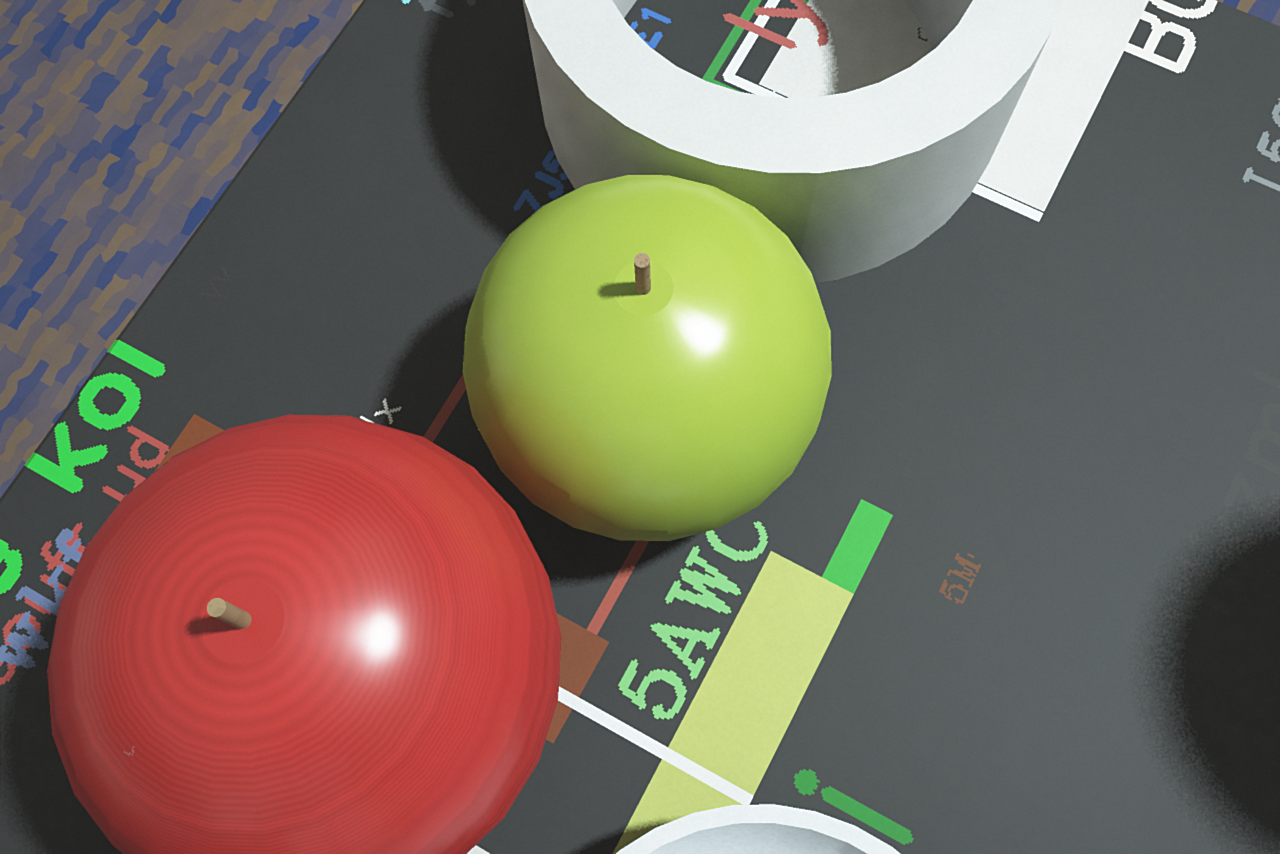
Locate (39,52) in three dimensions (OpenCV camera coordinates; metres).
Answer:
(-0.682, -0.425, 1.380)

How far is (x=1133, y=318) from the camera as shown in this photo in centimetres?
26.1

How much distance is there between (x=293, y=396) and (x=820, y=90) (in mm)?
138

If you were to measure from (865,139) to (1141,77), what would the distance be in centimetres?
9.8

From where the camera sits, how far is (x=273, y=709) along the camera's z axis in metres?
0.166

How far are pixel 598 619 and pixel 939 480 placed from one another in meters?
0.076

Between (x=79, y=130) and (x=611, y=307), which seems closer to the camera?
(x=611, y=307)

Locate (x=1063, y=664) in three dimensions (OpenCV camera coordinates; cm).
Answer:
(8.3, 4.7, 23.8)

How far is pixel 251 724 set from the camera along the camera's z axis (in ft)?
0.545

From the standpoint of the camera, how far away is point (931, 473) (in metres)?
0.251

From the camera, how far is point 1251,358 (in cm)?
25.7

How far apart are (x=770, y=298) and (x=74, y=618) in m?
0.118

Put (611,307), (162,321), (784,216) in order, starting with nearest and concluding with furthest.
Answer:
(611,307) → (784,216) → (162,321)

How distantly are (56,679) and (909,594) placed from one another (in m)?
0.154

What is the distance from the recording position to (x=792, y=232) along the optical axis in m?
0.242

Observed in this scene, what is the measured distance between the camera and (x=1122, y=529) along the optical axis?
0.808ft

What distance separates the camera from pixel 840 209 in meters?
0.234

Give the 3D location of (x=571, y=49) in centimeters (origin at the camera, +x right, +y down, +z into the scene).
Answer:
(-1.3, -7.1, 22.9)

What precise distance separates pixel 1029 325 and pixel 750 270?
8.8 cm

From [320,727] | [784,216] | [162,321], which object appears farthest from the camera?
[162,321]

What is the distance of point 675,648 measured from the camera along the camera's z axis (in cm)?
24.1

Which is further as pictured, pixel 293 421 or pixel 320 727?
pixel 293 421

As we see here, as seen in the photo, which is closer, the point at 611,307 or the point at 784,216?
the point at 611,307
